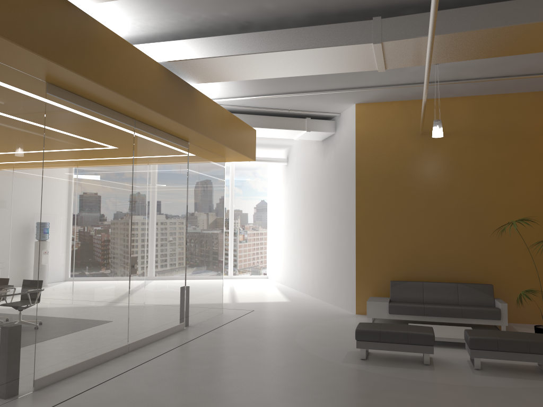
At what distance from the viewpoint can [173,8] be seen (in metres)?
5.96

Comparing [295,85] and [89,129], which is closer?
[89,129]

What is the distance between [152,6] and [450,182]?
21.7 ft

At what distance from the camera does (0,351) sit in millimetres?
4498

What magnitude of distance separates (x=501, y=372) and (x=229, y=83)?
21.2 ft

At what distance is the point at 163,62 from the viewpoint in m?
6.60

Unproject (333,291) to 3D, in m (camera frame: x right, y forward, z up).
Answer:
(1.48, 11.13, -2.08)

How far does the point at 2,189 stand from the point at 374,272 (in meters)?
7.29

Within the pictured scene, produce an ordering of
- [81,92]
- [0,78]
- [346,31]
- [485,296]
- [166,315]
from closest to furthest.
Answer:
[0,78], [81,92], [346,31], [166,315], [485,296]

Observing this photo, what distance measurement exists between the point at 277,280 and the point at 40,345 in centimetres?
1168

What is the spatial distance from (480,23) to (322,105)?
506 cm

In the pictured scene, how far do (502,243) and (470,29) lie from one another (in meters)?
5.16

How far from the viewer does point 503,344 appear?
5.74 meters

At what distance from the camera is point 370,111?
10.1 metres

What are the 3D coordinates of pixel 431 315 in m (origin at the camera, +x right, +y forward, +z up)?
(2.88, 8.45, -2.01)

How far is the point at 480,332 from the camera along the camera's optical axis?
6081mm

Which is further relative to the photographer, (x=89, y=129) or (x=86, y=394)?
(x=89, y=129)

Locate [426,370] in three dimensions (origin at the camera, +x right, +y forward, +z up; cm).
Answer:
(192, 582, -206)

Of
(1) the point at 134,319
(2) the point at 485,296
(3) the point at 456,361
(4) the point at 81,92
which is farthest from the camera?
(2) the point at 485,296

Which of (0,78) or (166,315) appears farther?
(166,315)

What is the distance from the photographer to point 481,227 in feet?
30.5

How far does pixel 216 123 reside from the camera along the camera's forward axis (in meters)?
8.31

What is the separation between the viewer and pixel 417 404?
183 inches
